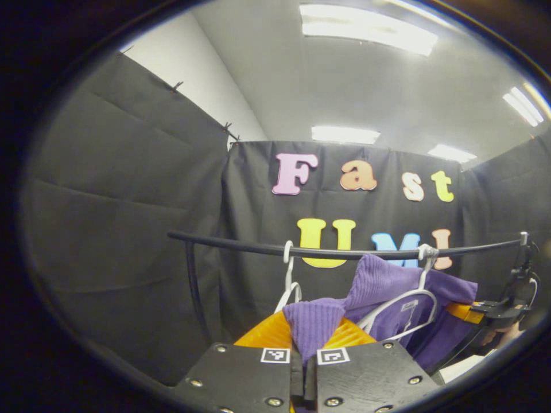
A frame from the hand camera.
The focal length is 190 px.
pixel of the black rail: (241,245)
